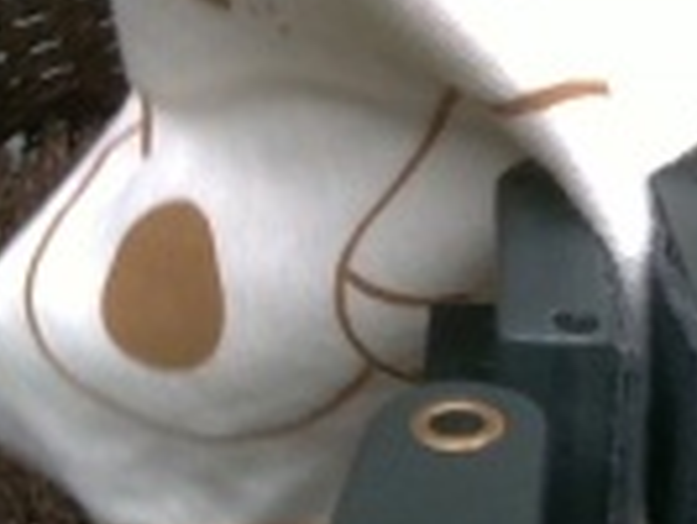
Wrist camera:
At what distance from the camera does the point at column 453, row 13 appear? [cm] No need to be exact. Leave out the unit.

10

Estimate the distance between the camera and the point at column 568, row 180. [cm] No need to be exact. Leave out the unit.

10

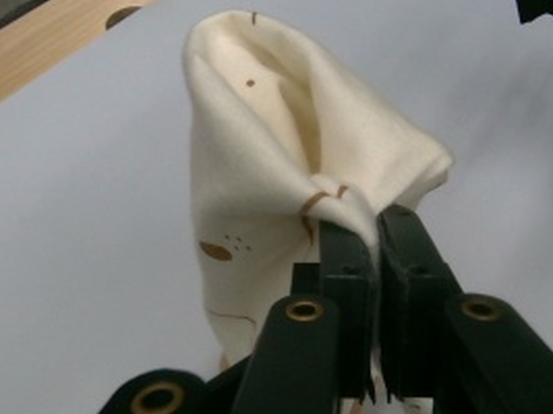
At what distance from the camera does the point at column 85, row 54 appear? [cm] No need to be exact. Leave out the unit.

39

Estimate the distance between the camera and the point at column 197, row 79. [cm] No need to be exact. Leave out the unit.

12

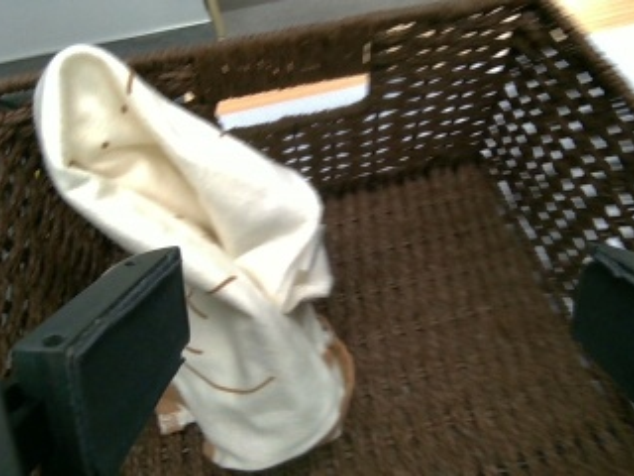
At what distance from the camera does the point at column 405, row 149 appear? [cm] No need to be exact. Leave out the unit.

27

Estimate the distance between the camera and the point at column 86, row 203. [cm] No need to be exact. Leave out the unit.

14

